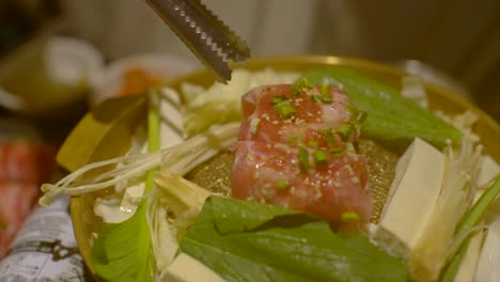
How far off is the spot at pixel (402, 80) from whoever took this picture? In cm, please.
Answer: 59.3 centimetres or so.
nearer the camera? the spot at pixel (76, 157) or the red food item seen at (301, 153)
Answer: The closer one is the red food item seen at (301, 153).
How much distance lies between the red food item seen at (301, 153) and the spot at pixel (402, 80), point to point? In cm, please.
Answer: Close to 17.0 centimetres.
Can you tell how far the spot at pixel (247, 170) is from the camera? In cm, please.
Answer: 45.3 centimetres from the camera.
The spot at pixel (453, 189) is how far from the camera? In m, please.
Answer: It's 0.468 metres away.
